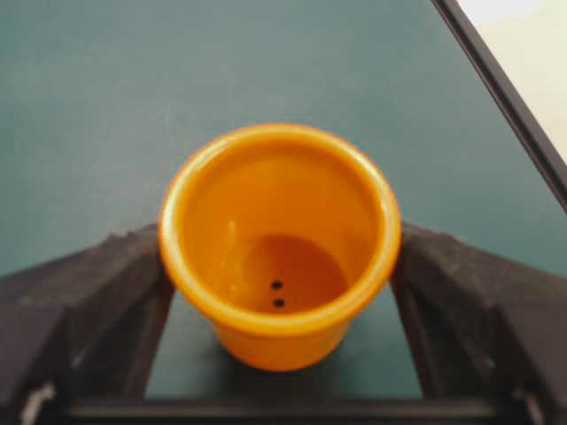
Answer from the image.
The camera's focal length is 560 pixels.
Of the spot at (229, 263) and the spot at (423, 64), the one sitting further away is the spot at (423, 64).
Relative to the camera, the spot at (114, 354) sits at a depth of 13.0 cm.
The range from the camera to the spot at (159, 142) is 23.1 cm.
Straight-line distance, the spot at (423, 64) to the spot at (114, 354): 18.5 cm.
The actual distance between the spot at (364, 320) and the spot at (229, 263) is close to 5.1 cm.
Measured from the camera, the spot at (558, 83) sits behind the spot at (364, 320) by 5.0 cm.
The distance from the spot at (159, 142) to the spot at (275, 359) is 11.0 cm.
